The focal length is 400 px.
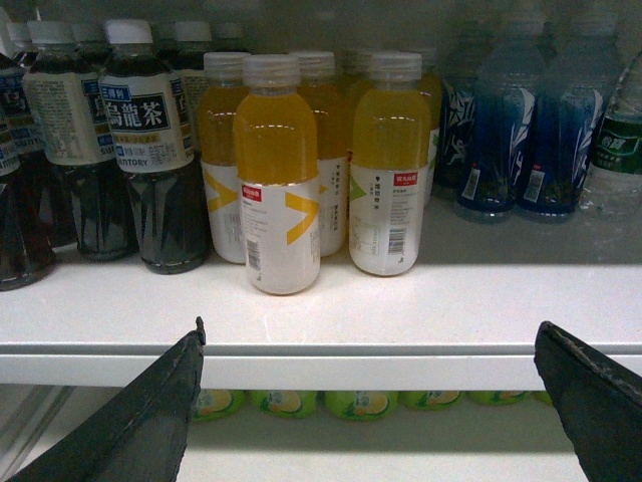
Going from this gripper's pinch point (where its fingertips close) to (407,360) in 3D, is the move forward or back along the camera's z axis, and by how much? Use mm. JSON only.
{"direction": "forward", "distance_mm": 203}

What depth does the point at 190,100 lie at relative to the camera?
35.8 cm

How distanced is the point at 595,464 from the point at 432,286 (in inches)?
10.76

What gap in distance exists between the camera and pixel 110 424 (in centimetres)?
6.9

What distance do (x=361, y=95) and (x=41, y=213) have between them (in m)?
0.322

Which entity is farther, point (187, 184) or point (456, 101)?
point (456, 101)

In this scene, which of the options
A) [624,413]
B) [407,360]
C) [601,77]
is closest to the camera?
[624,413]

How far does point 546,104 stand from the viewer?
17.07 inches

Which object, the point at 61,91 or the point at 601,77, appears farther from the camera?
the point at 601,77

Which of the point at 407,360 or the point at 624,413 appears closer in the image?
the point at 624,413

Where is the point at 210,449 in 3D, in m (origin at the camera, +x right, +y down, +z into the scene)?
(-0.145, 0.248, 0.492)

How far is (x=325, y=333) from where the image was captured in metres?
0.305

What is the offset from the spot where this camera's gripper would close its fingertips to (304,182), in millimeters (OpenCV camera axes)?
(-27, -73, 204)

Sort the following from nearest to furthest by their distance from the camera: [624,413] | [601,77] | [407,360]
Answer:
[624,413]
[407,360]
[601,77]

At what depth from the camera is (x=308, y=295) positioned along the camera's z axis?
1.112ft

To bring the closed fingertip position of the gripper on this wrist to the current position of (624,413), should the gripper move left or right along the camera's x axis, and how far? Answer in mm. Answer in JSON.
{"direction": "right", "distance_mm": 45}

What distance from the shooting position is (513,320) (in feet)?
1.055

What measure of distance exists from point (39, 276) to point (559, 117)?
0.543m

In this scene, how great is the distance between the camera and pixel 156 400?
0.247 ft

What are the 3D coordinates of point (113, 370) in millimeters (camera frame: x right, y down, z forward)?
(-167, 95, 310)

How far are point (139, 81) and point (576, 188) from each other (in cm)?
46.3

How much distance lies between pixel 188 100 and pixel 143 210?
0.105 meters

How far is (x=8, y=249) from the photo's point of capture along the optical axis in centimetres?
34.1

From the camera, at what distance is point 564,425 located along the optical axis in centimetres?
8.9

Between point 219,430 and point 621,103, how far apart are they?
0.598m

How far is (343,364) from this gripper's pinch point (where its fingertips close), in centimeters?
21.3

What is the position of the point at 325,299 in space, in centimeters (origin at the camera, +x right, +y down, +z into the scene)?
(-0.2, 4.3, 33.5)
